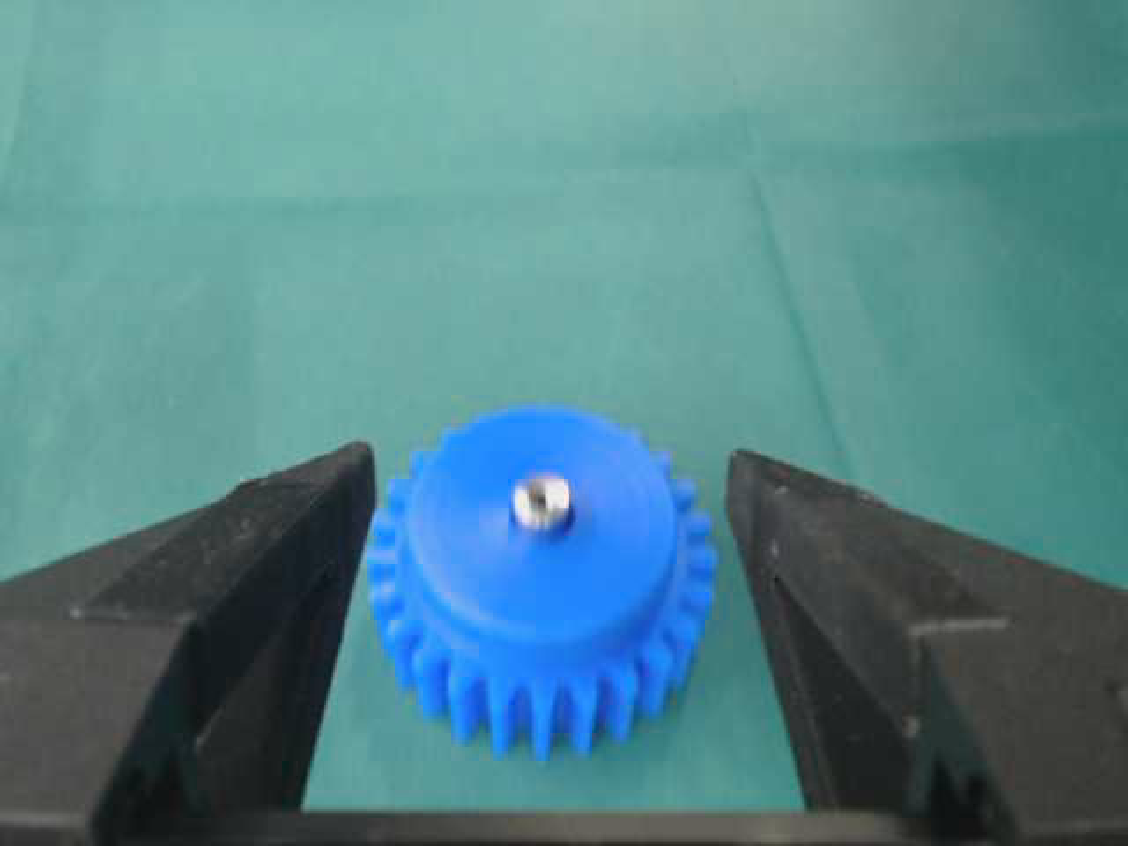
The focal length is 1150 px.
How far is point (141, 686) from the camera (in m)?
0.087
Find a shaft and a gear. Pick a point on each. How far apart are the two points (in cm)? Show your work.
Shaft: at (541, 503), depth ~ 24.5 cm
Gear: at (538, 582), depth ~ 23.9 cm
Difference across the image ~ 1.6 cm
Depth difference = 24.5 - 23.9 = 0.6 cm
Straight-line distance = sqrt(difference across the image**2 + depth difference**2) = sqrt(1.6**2 + 0.6**2) = 1.7 cm
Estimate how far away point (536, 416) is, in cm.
26.6
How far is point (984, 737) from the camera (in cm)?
8.9
